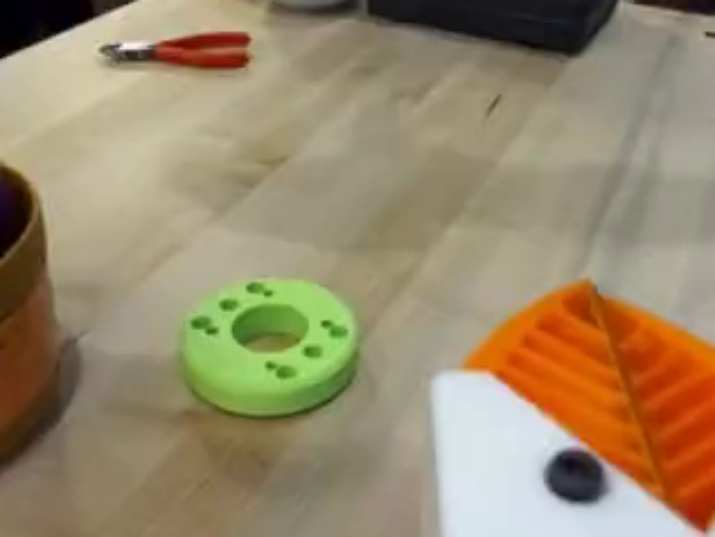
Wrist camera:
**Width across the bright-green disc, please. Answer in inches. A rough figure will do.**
3 inches

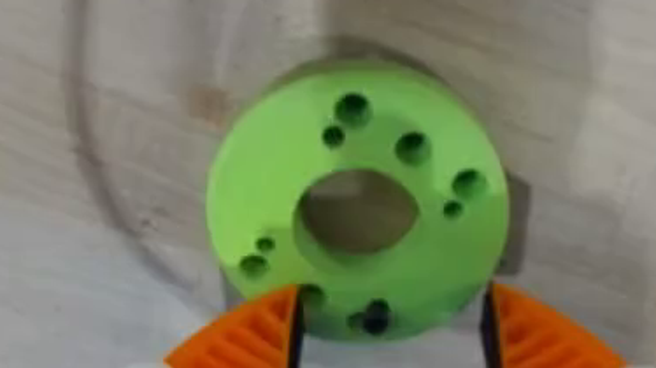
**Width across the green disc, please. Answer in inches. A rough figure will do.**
3 inches

